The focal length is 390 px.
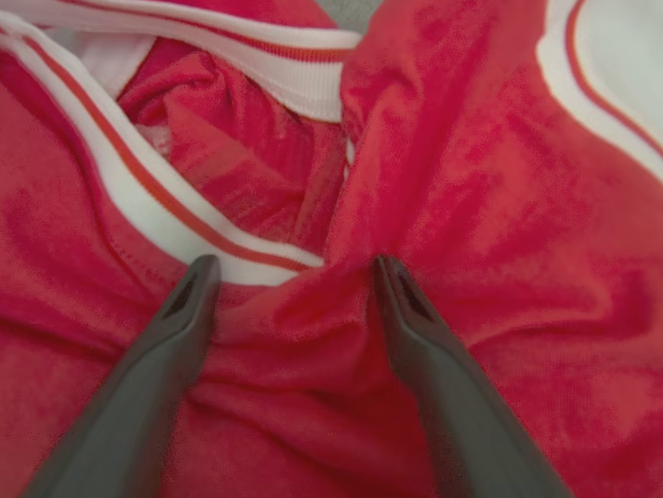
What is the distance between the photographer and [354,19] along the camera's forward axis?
13.2 centimetres

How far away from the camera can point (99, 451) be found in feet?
0.181

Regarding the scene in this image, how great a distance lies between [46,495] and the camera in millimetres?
49

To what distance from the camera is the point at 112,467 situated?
5.5 centimetres
